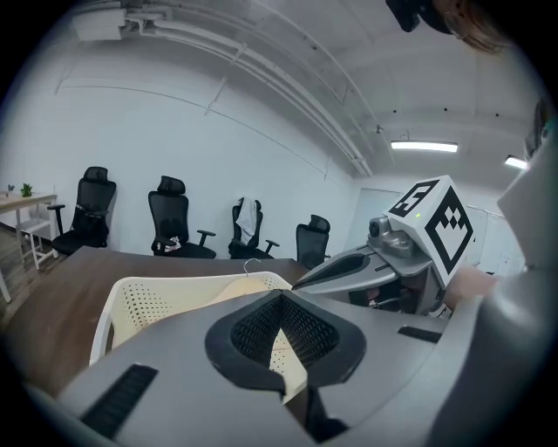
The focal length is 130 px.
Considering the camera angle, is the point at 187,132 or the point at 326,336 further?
the point at 187,132

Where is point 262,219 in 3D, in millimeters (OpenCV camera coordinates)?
(-247, -88, 2051)

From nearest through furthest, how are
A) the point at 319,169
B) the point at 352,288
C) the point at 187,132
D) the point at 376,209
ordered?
the point at 352,288 < the point at 187,132 < the point at 319,169 < the point at 376,209

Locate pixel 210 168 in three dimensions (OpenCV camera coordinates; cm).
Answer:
(-86.8, -73.1, 149.7)

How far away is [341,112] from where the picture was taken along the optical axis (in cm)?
215.0

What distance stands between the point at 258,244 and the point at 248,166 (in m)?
1.170

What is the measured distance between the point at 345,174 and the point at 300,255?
289.7 cm

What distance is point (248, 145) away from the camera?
168.1 centimetres

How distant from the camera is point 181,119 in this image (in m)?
1.132

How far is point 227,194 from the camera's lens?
169.2 centimetres

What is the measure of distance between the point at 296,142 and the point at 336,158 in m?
1.314

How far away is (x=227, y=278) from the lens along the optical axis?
0.923 feet

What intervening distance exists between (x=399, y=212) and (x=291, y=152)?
234.7cm

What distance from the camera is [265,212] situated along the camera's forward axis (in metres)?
2.057

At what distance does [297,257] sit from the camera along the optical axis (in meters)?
1.287

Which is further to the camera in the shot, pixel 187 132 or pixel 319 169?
pixel 319 169

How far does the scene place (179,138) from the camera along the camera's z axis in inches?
47.01

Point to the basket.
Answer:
[140,300]
